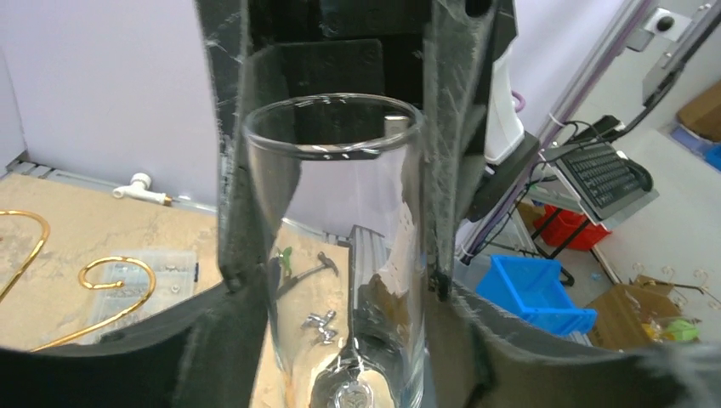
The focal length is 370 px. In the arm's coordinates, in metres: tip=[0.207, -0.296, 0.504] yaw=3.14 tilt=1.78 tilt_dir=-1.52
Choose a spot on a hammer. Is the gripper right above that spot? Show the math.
Hammer: at (326, 263)
Where the gripper would land: (346, 267)
Gap right in the picture ~ -0.014 m
Gap up in the picture ~ -0.039 m
Picture right, in the arm's axes = (cos(yaw), sin(yaw)) = (cos(3.14), sin(3.14)) = (-1.000, 0.002)
Picture up, in the arm's axes = (-sin(yaw), cos(yaw)) = (-0.002, -1.000)
Move = gap right * picture right + gap up * picture up = -0.014 * (-1.000, 0.002) + (-0.039) * (-0.002, -1.000) = (0.014, 0.039) m
Goal = tip + move = (0.207, -0.296) + (0.014, 0.039) = (0.221, -0.257) m
Distance to move = sqrt(0.014**2 + 0.039**2) = 0.041 m
Lined up (within 0.02 m)? 0.041 >= 0.02, so no
